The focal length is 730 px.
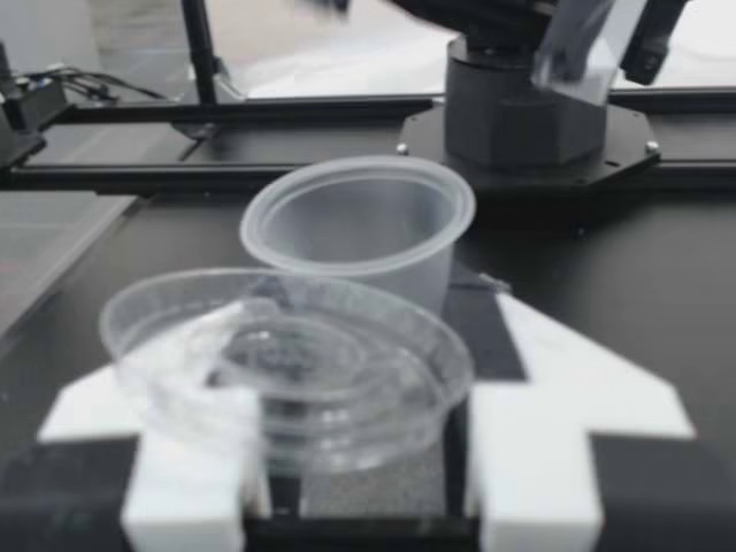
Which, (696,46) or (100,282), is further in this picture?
(696,46)

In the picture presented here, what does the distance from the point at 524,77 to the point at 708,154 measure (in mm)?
179

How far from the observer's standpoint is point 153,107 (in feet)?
2.62

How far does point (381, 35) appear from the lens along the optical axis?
852 millimetres

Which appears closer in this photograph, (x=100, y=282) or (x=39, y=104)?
(x=100, y=282)

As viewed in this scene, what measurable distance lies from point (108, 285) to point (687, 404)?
0.36 meters

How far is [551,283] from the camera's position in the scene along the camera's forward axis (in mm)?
451

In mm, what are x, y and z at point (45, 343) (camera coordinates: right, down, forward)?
(-192, 34, 440)

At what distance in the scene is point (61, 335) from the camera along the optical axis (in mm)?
446

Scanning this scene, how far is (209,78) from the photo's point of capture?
0.77 meters

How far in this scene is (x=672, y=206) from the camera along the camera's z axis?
1.707 feet

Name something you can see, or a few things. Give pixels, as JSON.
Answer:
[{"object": "lid", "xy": [288, 357]}, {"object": "cup", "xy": [362, 230]}]

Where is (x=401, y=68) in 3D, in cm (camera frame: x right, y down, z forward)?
(4.3, -25.2, 84.4)

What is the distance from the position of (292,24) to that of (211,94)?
126 mm

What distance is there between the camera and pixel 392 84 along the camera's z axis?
809 millimetres

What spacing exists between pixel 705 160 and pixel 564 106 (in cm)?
11.4

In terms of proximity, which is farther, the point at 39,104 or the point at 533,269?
the point at 39,104

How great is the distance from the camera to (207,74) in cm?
76.4
